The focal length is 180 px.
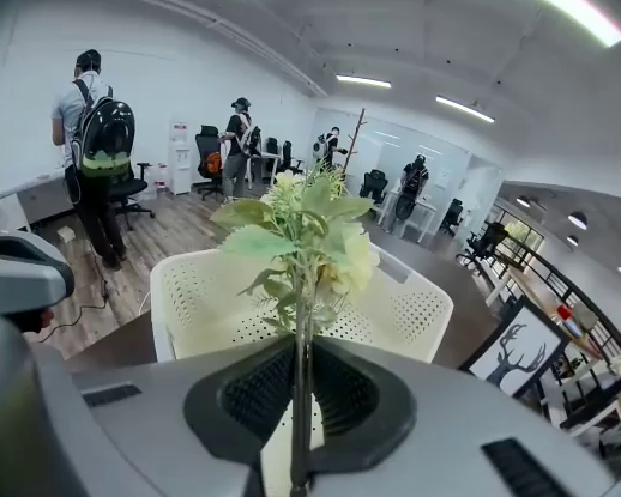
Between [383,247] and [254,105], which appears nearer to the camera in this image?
[383,247]

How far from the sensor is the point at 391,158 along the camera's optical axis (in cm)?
408.0

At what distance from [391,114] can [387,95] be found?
52.3 cm

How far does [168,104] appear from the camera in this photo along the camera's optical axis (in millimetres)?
1882

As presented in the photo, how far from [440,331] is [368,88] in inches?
223.12

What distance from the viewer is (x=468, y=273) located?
741 mm

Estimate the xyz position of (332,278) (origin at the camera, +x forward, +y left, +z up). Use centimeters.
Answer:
(11.8, -1.5, -2.0)

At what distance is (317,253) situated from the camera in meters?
0.114

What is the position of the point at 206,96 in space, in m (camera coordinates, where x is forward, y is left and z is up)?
(2.308, 1.780, 2.635)

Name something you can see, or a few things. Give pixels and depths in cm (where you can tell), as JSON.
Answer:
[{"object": "flowers", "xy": [307, 229]}, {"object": "basket", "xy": [415, 307], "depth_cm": 29.2}]

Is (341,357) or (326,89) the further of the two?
(326,89)

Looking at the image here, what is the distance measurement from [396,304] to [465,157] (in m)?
4.982

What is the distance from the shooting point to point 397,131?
148.08 inches

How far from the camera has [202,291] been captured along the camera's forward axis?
0.223 m

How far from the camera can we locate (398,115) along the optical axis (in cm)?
364.1

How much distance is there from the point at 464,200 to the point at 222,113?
5.666 m

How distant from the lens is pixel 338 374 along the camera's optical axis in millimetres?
78

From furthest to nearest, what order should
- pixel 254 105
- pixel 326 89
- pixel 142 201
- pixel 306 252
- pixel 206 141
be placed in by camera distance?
pixel 326 89 → pixel 254 105 → pixel 206 141 → pixel 142 201 → pixel 306 252
